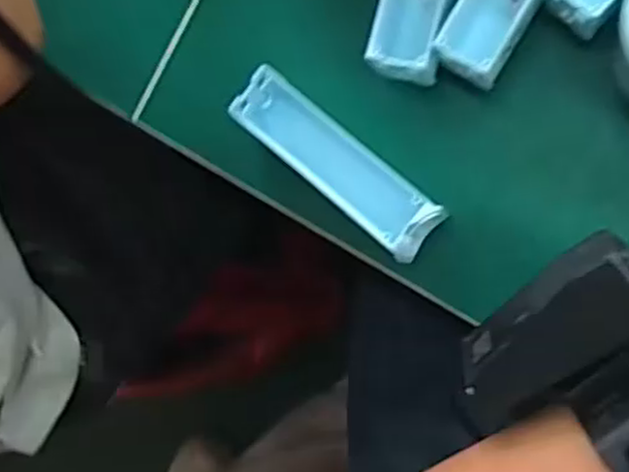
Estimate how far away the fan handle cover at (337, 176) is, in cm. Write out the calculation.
Opposite edges: (243, 89), (425, 239)
True size ≈ 10.4 cm
Size in pixels = √((425 − 243)² + (239 − 89)²) = 236 px
Focal length ≈ 740 px
Depth = focal length × true size / size in pixels = 740 × 10.4 / 236 = 32.6 cm
